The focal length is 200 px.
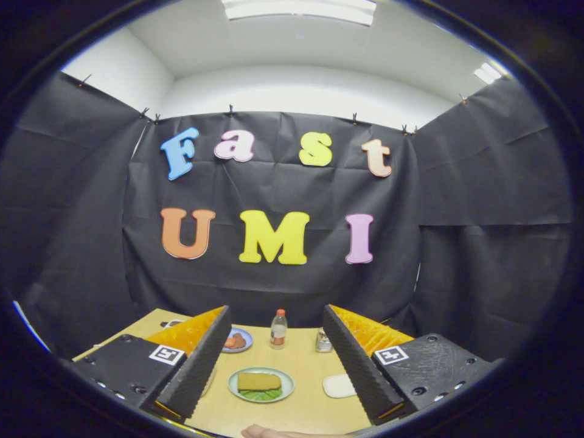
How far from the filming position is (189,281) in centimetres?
90.6

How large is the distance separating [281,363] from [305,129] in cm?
140.3

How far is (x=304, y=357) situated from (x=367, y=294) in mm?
586

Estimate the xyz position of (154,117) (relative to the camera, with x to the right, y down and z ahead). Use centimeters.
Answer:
(-106.1, -93.8, 103.8)

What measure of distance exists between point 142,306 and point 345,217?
4.522 ft

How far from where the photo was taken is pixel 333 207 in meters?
1.059

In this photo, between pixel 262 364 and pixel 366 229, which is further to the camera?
pixel 366 229

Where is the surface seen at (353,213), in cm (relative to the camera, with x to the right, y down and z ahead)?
(34.5, -3.4, 105.8)

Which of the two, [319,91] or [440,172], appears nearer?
[440,172]

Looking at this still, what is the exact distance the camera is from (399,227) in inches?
41.53

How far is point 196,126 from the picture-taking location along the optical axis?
3.379 ft

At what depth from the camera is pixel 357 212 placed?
106.3 centimetres

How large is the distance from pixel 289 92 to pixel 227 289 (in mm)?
1553

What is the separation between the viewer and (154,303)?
83.9 centimetres

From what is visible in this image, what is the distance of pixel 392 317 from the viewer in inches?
37.63

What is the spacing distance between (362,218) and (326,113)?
854 mm

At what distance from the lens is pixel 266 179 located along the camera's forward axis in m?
1.041

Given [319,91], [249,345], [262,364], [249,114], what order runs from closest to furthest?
[262,364] < [249,345] < [249,114] < [319,91]

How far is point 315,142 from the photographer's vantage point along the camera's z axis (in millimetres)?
1112

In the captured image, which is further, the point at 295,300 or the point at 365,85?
the point at 365,85

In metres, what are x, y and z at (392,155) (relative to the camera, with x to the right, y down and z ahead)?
(0.695, -0.499, 1.148)

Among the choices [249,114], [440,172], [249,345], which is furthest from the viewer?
[249,114]

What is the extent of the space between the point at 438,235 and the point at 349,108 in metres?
1.161
